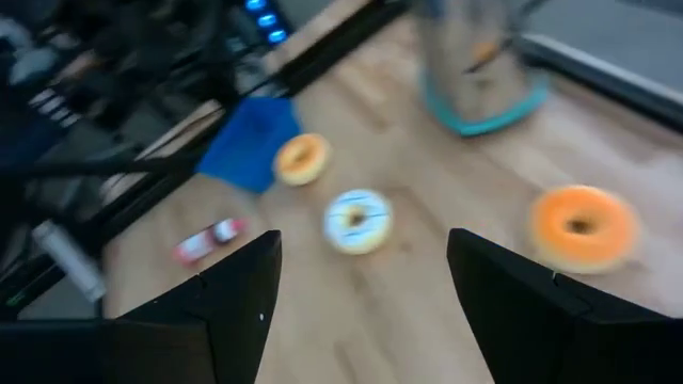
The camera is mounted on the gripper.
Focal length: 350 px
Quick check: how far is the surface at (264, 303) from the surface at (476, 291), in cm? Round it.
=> 5 cm.
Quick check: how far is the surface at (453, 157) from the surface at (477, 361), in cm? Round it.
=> 23 cm.
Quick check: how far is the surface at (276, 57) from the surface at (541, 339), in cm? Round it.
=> 72 cm.
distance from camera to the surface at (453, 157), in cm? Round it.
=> 43 cm.
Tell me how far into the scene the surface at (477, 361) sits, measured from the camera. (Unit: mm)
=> 312 mm.
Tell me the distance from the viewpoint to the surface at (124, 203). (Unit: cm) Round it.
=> 66 cm.
